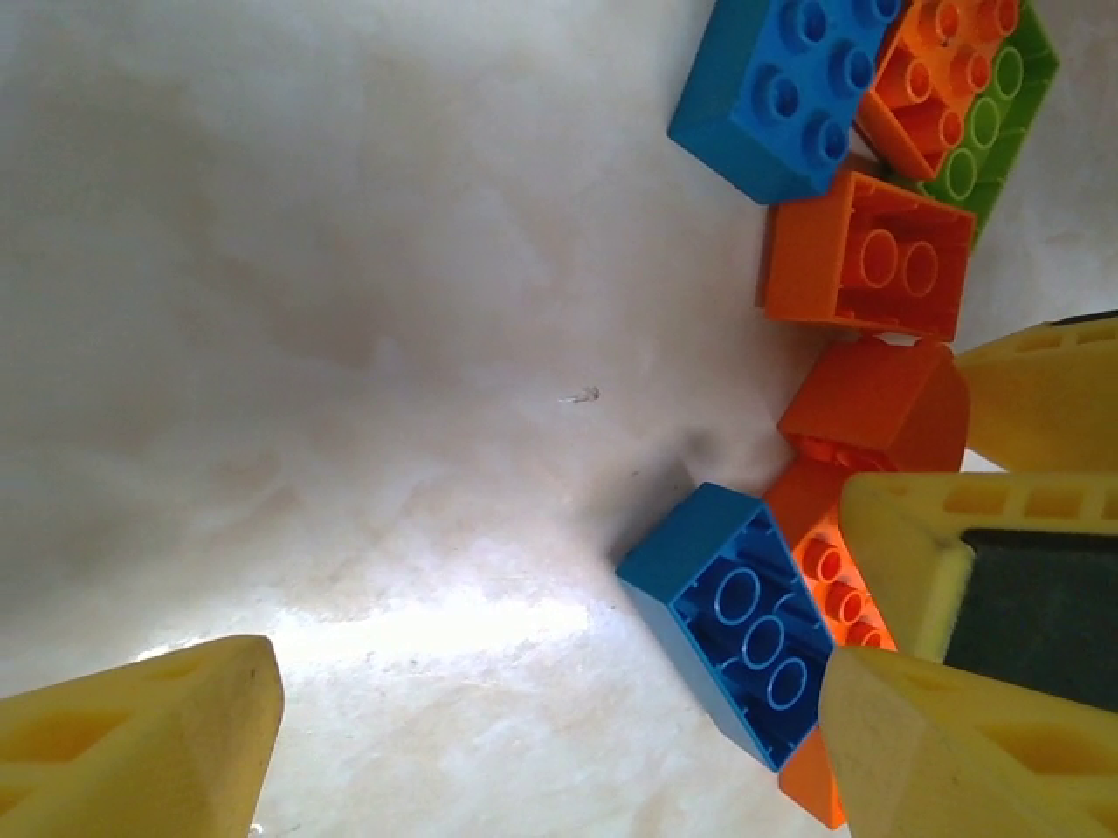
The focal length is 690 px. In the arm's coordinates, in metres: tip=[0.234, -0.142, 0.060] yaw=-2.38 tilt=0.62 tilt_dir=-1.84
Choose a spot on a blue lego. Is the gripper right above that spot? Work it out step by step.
Blue lego: at (711, 580)
Where the gripper would land: (424, 567)
Offset right in the image ≈ 0.057 m
Offset up in the image ≈ -0.008 m
Image right, in the arm's axes = (cos(yaw), sin(yaw)) = (cos(-2.38), sin(-2.38)) = (-0.724, -0.690)
Image up, in the arm's axes = (-sin(yaw), cos(yaw)) = (0.690, -0.724)
Move = offset right × image right + offset up × image up = 0.057 × (-0.724, -0.690) + (-0.008) × (0.690, -0.724) = (-0.047, -0.034) m
New position = tip + move = (0.234, -0.142) + (-0.047, -0.034) = (0.187, -0.176) m
Length of the move = √((-0.047)² + (-0.034)²) = 0.058 m
Lined up (within 0.02 m)? 0.058 ≥ 0.02, so no
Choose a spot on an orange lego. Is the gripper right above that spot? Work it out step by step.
Orange lego: at (870, 254)
Where the gripper would land: (424, 567)
Offset right in the image ≈ 0.099 m
Offset up in the image ≈ 0.063 m
Image right, in the arm's axes = (cos(yaw), sin(yaw)) = (cos(-2.38), sin(-2.38)) = (-0.724, -0.690)
Image up, in the arm's axes = (-sin(yaw), cos(yaw)) = (0.690, -0.724)
Move = offset right × image right + offset up × image up = 0.099 × (-0.724, -0.690) + 0.063 × (0.690, -0.724) = (-0.028, -0.114) m
New position = tip + move = (0.234, -0.142) + (-0.028, -0.114) = (0.206, -0.256) m
Length of the move = √((-0.028)² + (-0.114)²) = 0.117 m
Lined up (within 0.02 m)? 0.117 ≥ 0.02, so no
